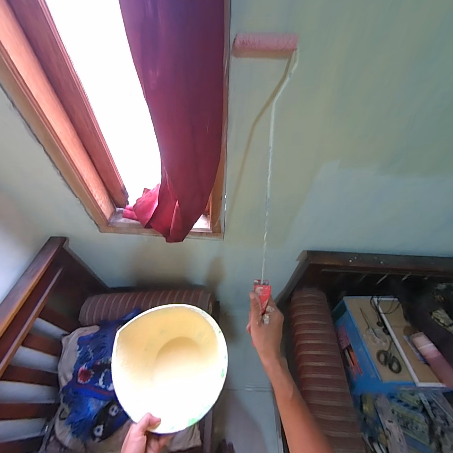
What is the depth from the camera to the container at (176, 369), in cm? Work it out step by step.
Opposite edges: (170, 304), (170, 434)
Physical span parallel to the image plane ≈ 30.1 cm
Span in the image = 434 - 304 = 130 px
Focal length ≈ 210 px
Depth = focal length · physical span / span in the image = 210 · 30.1 / 130 = 48.6 cm
